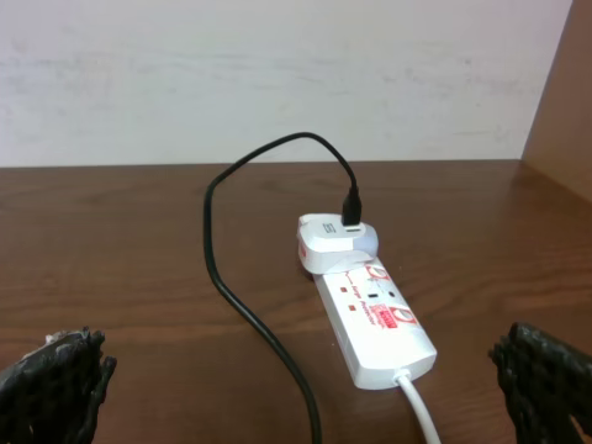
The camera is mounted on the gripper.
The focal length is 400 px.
how far till the fingertips are even with the socket @ (375, 315)
[centimetres] A rough figure will do. Just the number.
18
How far is the white adapter @ (332, 239) from where the fingertips are? [centimetres] A rough figure will do. Just the number.
26
lateral delta fingertips to the socket @ (375, 315)
[centimetres] A rough figure will do. Just the number. Count left as positive.
-6
